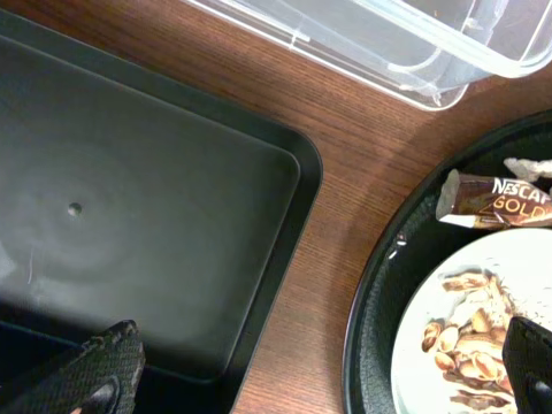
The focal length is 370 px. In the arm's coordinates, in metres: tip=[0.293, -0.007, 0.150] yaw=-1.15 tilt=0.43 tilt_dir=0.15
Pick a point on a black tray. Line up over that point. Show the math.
Black tray: at (130, 230)
Spot straight below the gripper: (296, 250)
Error right in the picture ≈ -0.107 m
Error up in the picture ≈ 0.011 m
Picture right, in the arm's axes = (cos(yaw), sin(yaw)) = (cos(-1.15), sin(-1.15)) = (0.408, -0.913)
Picture up, in the arm's axes = (-sin(yaw), cos(yaw)) = (0.913, 0.408)
Move = error right · picture right + error up · picture up = -0.107 · (0.408, -0.913) + 0.011 · (0.913, 0.408) = (-0.034, 0.102) m
Target = tip + move = (0.293, -0.007) + (-0.034, 0.102) = (0.259, 0.095) m
Length of the move = √((-0.034)² + 0.102²) = 0.108 m
Lined up already (within 0.02 m)? 0.108 ≥ 0.02, so no
